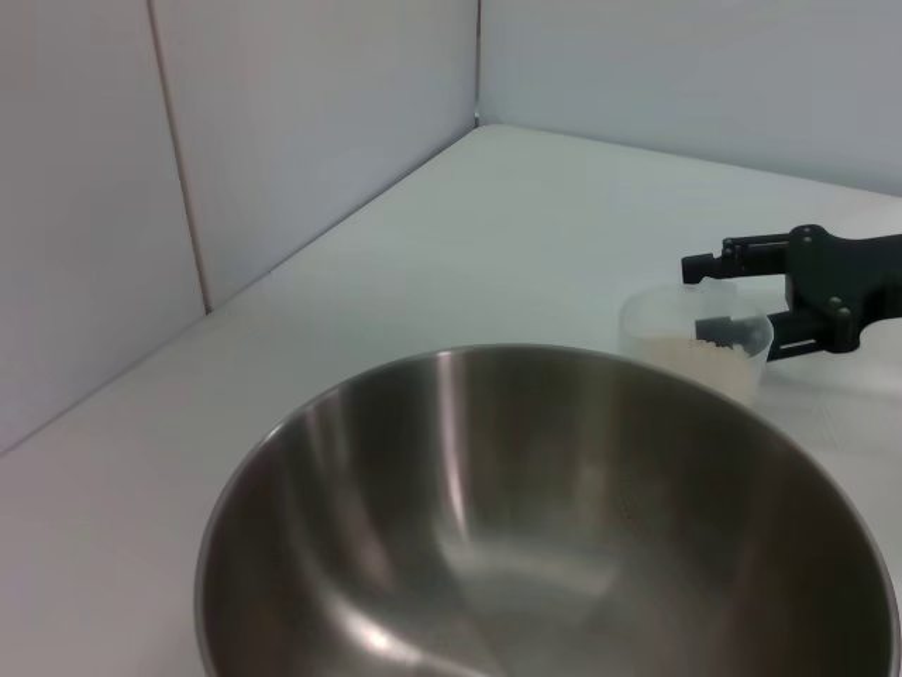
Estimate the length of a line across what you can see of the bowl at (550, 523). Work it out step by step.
Physical size ~ 21.9 cm
Opposite edges: (214, 511), (856, 511)
Size in the image = 856 - 214 = 642 px
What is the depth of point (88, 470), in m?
0.44
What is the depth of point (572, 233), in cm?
64.5
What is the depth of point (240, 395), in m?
0.49
